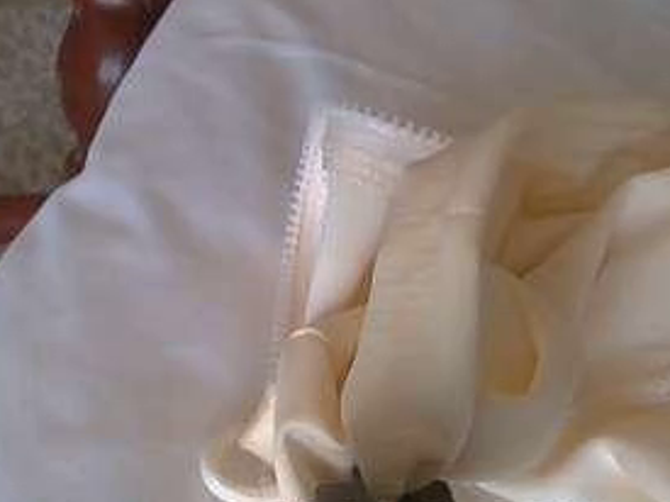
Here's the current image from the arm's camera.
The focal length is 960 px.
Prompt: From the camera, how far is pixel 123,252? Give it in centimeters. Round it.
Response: 26cm.

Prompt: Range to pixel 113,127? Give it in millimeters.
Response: 310mm.

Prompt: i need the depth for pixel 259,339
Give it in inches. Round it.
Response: 10in.

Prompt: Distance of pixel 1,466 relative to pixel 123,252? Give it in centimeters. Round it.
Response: 7cm.

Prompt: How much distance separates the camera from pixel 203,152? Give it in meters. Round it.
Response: 0.30m.

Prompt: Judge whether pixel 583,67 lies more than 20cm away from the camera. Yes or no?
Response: Yes.

